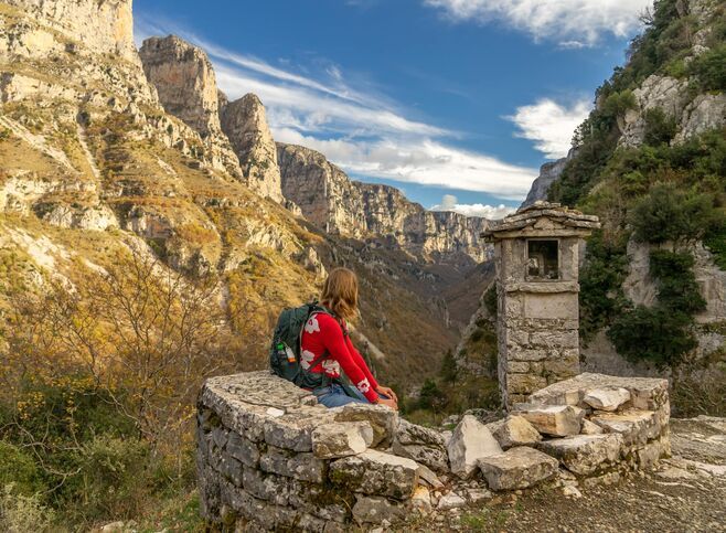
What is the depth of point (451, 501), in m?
3.08
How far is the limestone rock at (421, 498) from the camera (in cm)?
302.3
